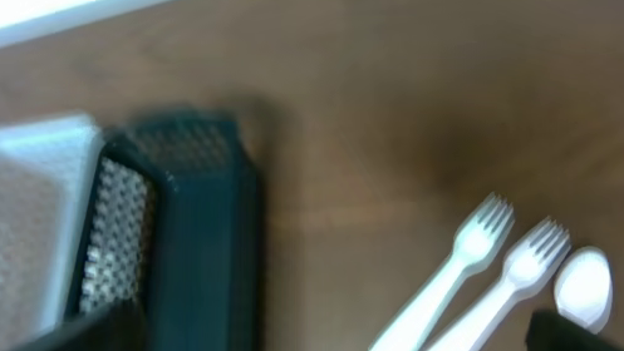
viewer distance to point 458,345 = 0.290 metres.
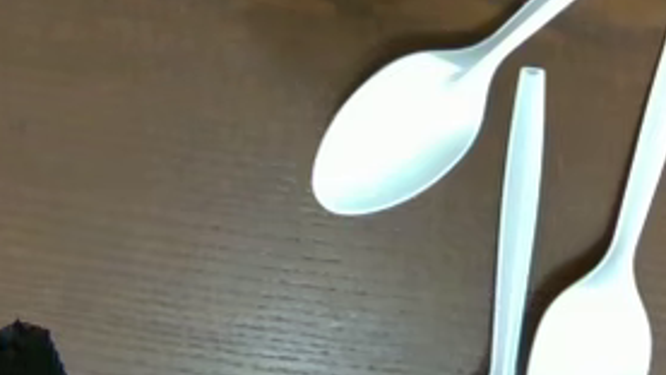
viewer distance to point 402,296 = 0.256 metres.
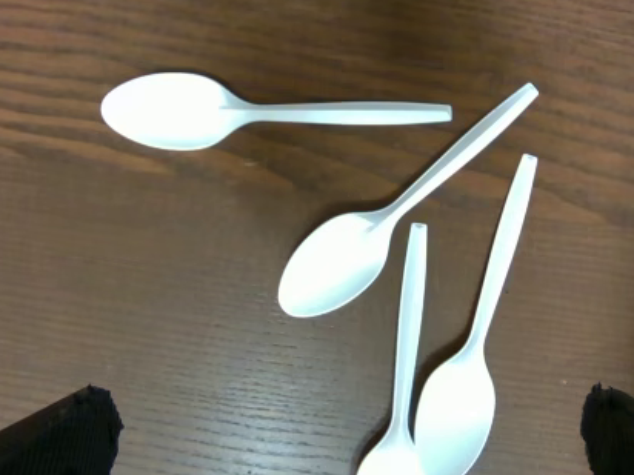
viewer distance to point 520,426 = 0.249 metres.
